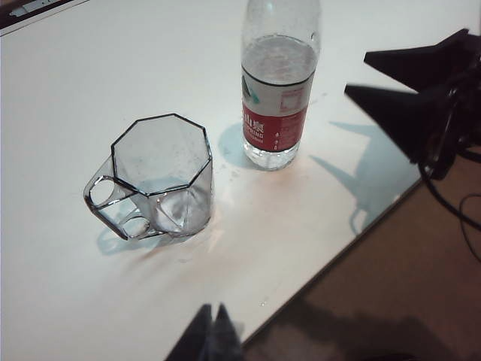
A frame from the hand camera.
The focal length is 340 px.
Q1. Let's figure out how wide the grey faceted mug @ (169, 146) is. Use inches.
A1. 3.8 in

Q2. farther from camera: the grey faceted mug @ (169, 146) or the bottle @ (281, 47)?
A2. the grey faceted mug

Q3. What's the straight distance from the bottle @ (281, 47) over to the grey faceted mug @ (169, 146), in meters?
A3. 0.137 m

